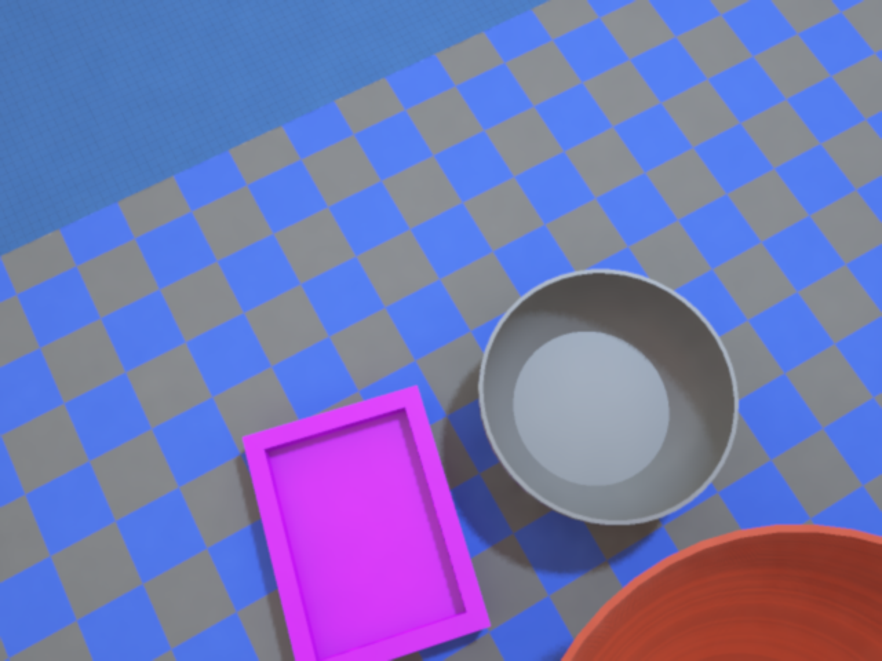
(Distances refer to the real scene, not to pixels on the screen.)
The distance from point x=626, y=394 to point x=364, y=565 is 11 centimetres.
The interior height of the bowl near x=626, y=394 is 3 centimetres.
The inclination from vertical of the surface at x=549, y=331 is 48°.
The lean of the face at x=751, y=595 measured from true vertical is 39°.
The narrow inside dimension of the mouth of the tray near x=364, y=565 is 5 centimetres.
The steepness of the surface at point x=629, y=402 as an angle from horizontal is 0°.
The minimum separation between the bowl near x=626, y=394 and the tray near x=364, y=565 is 2 centimetres.
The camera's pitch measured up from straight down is 16°.
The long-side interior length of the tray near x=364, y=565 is 7 centimetres.
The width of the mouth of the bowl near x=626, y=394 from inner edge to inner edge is 8 centimetres.
